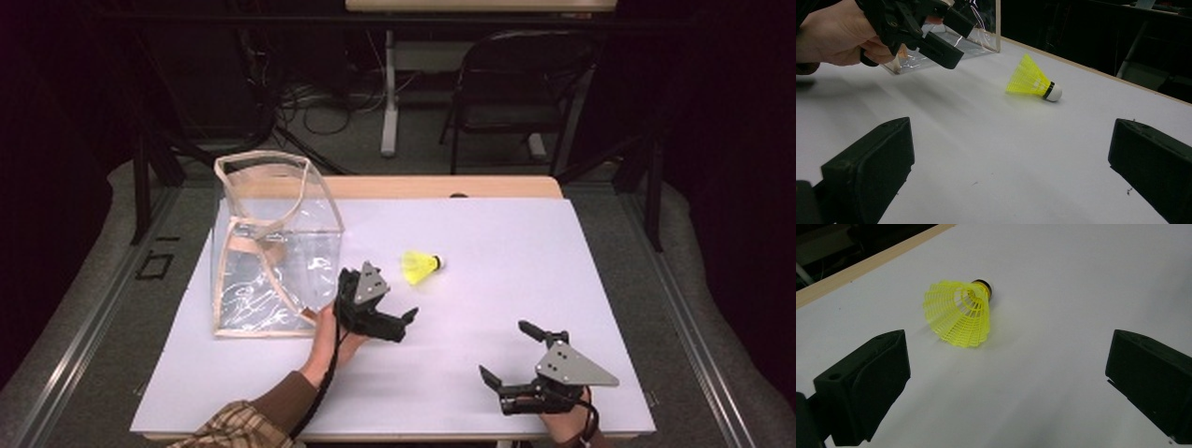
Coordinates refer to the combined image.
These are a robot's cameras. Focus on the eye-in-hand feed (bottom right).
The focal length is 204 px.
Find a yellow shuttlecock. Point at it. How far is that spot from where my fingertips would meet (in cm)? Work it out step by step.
Where the fingertips would meet: pixel (1011, 349), depth ≈ 11.4 cm
Yellow shuttlecock: pixel (961, 312), depth ≈ 21.3 cm
Ahead = object depth − fingertip depth = 21.3 − 11.4 = 9.9 cm
Right of the fingertips ≈ -4.3 cm
Down from the fingertips ≈ -3.1 cm
Straight-line distance = √(ahead² + right² + down²) = √(9.9² + (-4.3)² + (-3.1)²) = 11.2 cm
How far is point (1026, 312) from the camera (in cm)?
21.4
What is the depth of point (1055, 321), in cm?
20.3
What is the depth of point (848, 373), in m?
0.060
